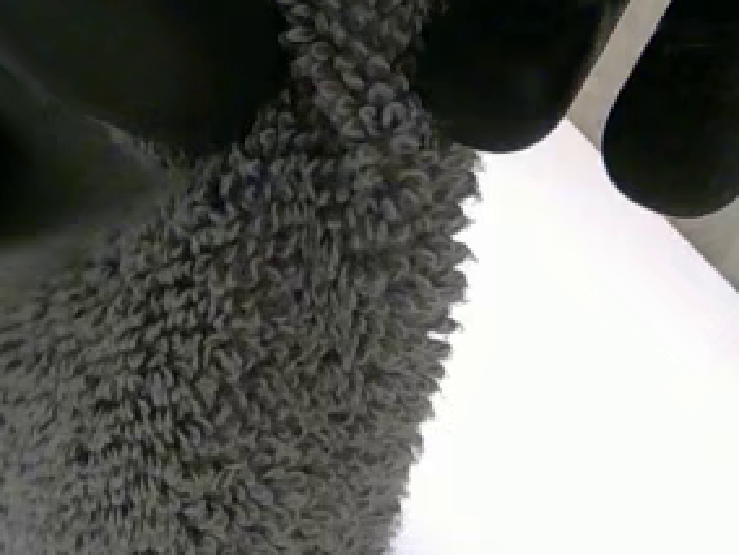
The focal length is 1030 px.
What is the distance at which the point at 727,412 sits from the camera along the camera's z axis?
599mm

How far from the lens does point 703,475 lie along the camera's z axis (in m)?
0.55

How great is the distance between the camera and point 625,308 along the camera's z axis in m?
0.62

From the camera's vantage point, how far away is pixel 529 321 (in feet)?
1.84

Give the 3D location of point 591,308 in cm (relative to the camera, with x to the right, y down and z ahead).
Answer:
(13.0, 1.8, 60.5)

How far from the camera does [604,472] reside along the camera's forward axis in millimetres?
506

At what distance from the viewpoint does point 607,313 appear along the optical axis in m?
0.61

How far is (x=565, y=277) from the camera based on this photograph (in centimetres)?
61.3

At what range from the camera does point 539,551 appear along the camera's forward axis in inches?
17.81

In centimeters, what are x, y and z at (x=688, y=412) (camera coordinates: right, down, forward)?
(17.7, 7.5, 57.8)

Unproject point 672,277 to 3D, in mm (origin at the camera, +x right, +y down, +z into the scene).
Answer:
(203, -1, 689)

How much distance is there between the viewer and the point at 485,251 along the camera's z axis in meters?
0.58
